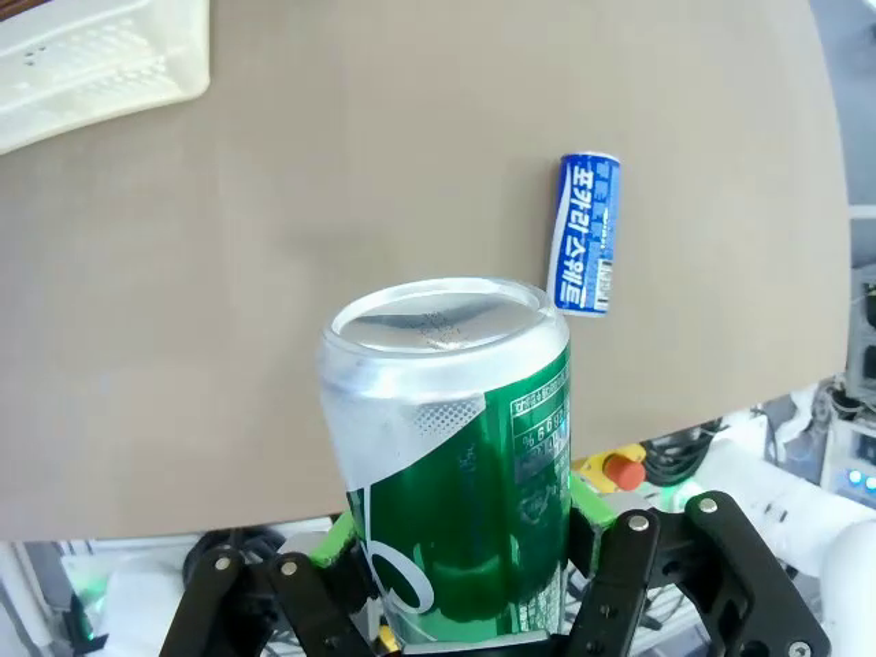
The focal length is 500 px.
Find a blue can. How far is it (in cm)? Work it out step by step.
Location: (585, 233)
Opposite edges: (553, 231), (615, 237)
Size in pixels = sqrt((615 - 553)^2 + (237 - 231)^2) = 62 px
Physical size: about 5.1 cm
Depth = focal length * physical size / size in pixels = 500 * 5.1 / 62 = 41.1 cm
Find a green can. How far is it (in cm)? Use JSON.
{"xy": [459, 466], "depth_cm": 9.2}
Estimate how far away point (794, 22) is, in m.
0.480
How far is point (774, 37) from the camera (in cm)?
46.9
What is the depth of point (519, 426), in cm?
9.3
